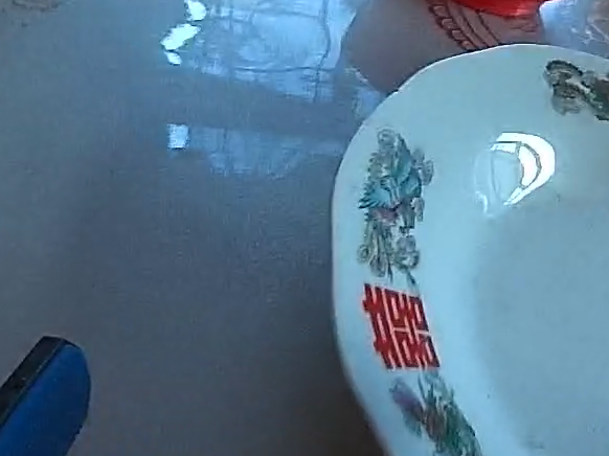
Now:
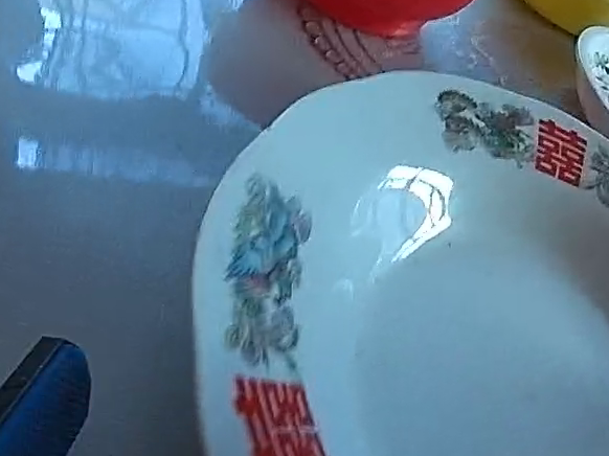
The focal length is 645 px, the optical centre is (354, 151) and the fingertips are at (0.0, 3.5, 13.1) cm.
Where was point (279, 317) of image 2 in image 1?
[403, 242]
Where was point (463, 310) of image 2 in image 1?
[567, 252]
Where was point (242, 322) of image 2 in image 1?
[372, 243]
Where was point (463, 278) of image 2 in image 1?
[568, 225]
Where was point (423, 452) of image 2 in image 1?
[526, 373]
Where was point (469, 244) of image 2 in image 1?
[575, 196]
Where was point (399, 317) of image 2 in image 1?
[508, 253]
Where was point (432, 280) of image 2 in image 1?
[541, 225]
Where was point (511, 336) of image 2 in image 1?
out of view
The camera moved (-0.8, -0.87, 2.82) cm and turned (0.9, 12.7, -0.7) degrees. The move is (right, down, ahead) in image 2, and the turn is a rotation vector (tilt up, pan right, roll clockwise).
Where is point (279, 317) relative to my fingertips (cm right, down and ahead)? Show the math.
In image 1: (403, 242)
Lens distortion: small
Without the rotation = (403, 242) rotated by (-0.9, -12.7, 0.7) degrees = (258, 253)
Shift in y = 253 - 317 = -64 px
Pixels from centre = 253 - 151 = 102 px
Depth = (focal length * move down - pixels from centre * move ahead) / shift = (645 * (-0.87) - 102 * 2.82) / (-64) = (-561.15 - 287.64) / (-64) = -848.79 / (-64) = 13.3 cm
Right of the camera = (x - centre x) * depth / focal length = (279 - 354) * 13.3 / 645 = -1.5 cm
Down from the camera = (y - centre y) * depth / focal length = (317 - 151) * 13.3 / 645 = 3.4 cm
From the fingertips = (right, down, depth) - fingertips = (-1.5, 3.4, 13.3) - (0.0, 3.5, 13.1) = (-1.5, -0.1, 0.2) cm
Between the fingers? yes
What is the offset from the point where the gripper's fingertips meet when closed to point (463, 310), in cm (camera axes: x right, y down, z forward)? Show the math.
In image 1: (567, 252)
Lens distortion: small
Without the rotation = (567, 252) rotated by (-0.9, -12.7, 0.7) degrees = (416, 259)
Shift in y = 259 - 310 = -51 px
Pixels from centre = 259 - 151 = 108 px
Depth = (focal length * move down - pixels from centre * move ahead) / shift = (645 * (-0.87) - 108 * 2.82) / (-51) = (-561.15 - 304.56) / (-51) = -865.71 / (-51) = 17.0 cm
Right of the camera = (x - centre x) * depth / focal length = (463 - 354) * 17.0 / 645 = 2.9 cm
Down from the camera = (y - centre y) * depth / focal length = (310 - 151) * 17.0 / 645 = 4.2 cm
From the fingertips = (right, down, depth) - fingertips = (2.9, 4.2, 17.0) - (0.0, 3.5, 13.1) = (2.9, 0.7, 3.9) cm
Between the fingers? no
